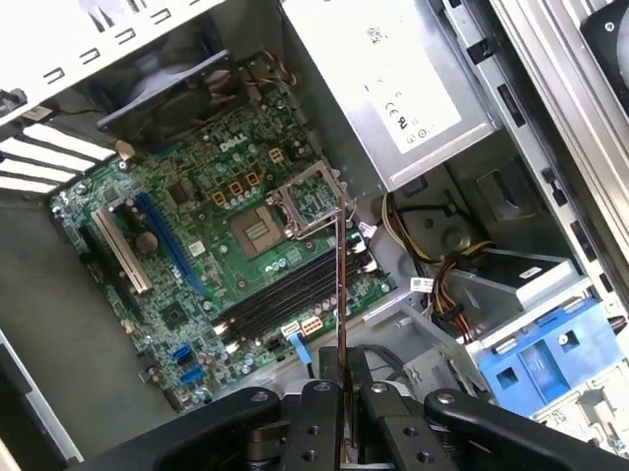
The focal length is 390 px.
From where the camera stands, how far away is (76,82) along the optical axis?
8.23 inches

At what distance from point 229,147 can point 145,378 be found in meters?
0.23

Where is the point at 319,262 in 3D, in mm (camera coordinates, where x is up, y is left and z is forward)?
(-21, -4, 370)

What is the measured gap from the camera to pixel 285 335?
37.2cm

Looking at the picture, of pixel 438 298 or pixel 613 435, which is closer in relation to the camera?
pixel 613 435

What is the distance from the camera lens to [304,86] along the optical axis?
0.30 meters

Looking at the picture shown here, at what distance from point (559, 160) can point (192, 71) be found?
0.22 m

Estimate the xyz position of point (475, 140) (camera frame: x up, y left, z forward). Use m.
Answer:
(0.060, -0.097, 0.234)

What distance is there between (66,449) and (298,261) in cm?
22.4

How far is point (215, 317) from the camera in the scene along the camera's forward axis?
1.197 ft

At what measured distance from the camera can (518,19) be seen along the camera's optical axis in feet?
0.71

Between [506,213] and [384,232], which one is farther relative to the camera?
[384,232]

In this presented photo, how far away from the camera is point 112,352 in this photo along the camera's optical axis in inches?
13.36

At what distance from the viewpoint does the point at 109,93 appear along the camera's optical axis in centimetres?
22.9

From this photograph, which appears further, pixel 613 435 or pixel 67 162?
pixel 67 162

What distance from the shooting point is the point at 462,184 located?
1.242 feet

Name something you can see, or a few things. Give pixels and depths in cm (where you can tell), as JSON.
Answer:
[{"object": "power supply", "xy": [393, 88], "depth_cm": 23.1}, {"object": "ram", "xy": [341, 285]}]

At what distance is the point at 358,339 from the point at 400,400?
11.47 inches
